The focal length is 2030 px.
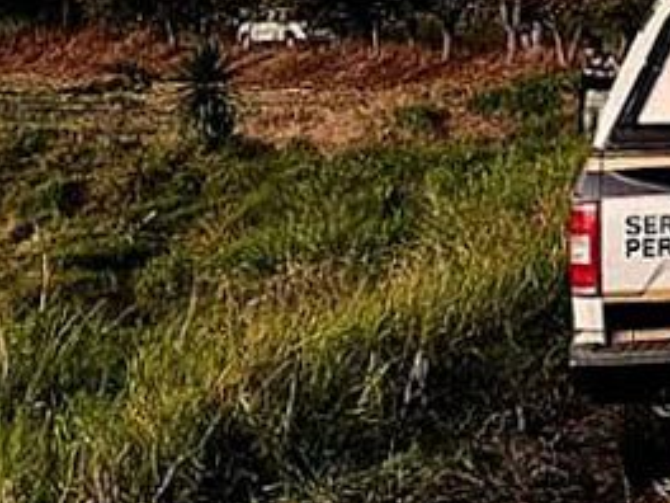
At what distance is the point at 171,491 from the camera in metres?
6.54

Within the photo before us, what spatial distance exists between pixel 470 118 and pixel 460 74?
11.6 meters

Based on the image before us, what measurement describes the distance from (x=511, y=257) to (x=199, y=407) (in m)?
3.54

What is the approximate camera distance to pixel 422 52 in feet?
158

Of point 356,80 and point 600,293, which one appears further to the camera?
point 356,80

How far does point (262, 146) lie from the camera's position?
30434mm

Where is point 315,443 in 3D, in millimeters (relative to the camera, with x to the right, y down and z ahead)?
(-66, 682, 7298)

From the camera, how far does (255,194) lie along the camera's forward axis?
26.5 metres

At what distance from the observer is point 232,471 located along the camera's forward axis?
6.95 metres

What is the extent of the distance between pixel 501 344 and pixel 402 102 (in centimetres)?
2498

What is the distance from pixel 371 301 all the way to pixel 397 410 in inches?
52.5

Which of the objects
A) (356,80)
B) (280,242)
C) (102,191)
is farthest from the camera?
(356,80)

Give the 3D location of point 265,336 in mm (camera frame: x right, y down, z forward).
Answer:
(-273, 334, 8071)

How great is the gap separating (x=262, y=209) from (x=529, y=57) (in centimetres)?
1876

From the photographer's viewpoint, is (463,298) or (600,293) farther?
(463,298)

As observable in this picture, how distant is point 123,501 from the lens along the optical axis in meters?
6.22

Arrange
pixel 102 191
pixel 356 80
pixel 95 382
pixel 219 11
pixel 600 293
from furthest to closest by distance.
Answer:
pixel 219 11 > pixel 356 80 > pixel 102 191 > pixel 95 382 > pixel 600 293

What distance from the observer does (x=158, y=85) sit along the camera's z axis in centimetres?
4744

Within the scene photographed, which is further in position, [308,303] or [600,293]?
[308,303]

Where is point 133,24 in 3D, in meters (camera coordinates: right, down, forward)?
(-5.54, -6.26, 56.39)

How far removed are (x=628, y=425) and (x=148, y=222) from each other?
1910 centimetres

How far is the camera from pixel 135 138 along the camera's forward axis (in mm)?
32568

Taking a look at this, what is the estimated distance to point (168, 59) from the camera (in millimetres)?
52817
